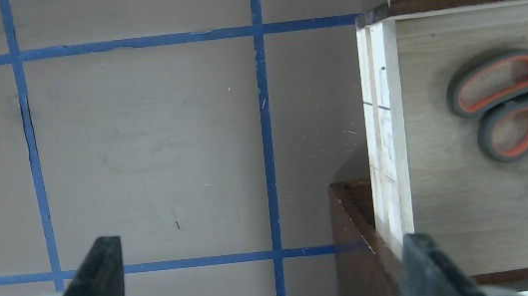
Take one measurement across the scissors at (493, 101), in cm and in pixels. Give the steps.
Physical size ≈ 7.5 cm
Opposite edges: (493, 54), (493, 157)
Size in the image = 157 - 54 = 103 px
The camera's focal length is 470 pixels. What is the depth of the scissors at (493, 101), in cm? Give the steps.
Depth = focal length * physical size / size in the image = 470 * 7.5 / 103 = 34.2 cm
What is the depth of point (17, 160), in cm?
47.4
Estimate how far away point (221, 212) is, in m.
0.484
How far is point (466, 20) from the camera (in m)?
0.332
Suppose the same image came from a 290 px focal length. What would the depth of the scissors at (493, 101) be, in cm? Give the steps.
Depth = focal length * physical size / size in the image = 290 * 7.5 / 103 = 21.1 cm
